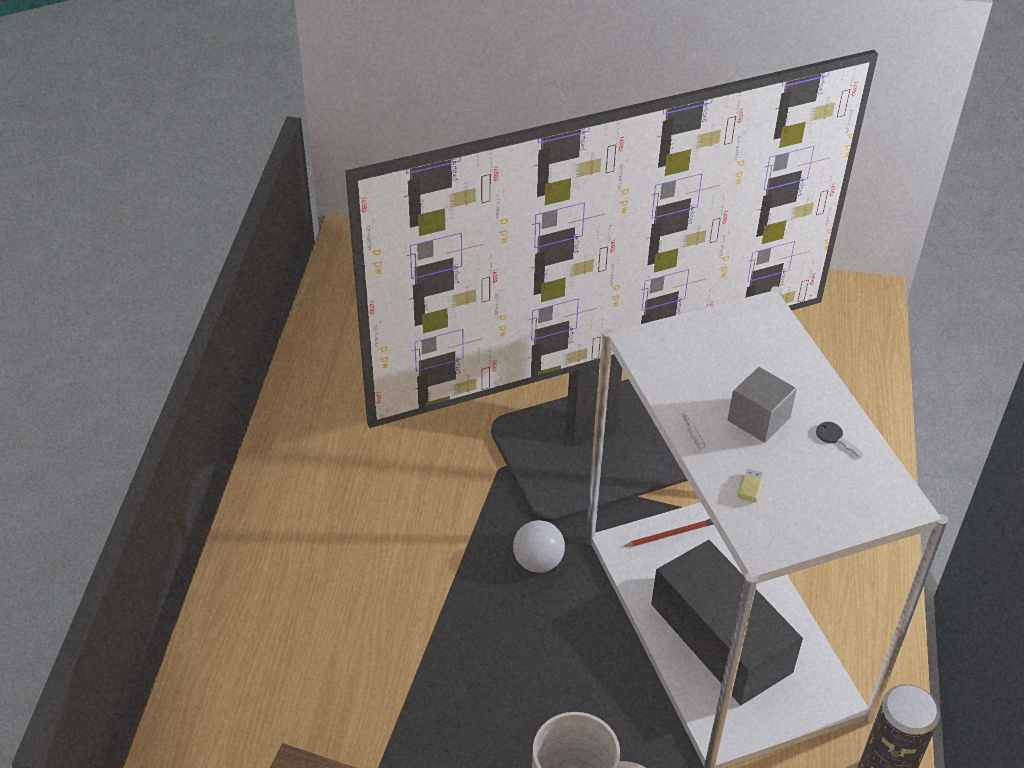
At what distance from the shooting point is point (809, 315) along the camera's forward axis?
1909mm

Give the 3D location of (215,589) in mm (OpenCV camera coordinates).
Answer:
(-324, 225, 1597)

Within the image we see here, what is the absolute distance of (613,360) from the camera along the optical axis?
165.0 centimetres

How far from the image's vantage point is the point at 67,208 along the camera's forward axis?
3155 millimetres

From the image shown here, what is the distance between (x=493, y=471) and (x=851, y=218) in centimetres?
59.4

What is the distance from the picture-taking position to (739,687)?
4.840 ft

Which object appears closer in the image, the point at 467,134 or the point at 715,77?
the point at 715,77

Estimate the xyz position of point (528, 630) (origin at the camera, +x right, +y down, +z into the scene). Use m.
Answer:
(0.018, 0.264, 1.565)

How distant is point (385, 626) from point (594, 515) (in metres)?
0.257

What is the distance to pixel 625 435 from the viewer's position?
1746mm

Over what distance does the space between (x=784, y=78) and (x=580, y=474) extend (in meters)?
0.522

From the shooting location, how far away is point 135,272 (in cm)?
301.7

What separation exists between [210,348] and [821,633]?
74.6 cm

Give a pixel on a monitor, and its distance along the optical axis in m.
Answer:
[592,256], 1.505 m

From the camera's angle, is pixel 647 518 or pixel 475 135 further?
pixel 475 135

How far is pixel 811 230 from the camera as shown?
1.608 meters

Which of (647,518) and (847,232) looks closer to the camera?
(647,518)

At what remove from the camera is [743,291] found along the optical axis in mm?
1636

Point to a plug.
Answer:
(750, 486)
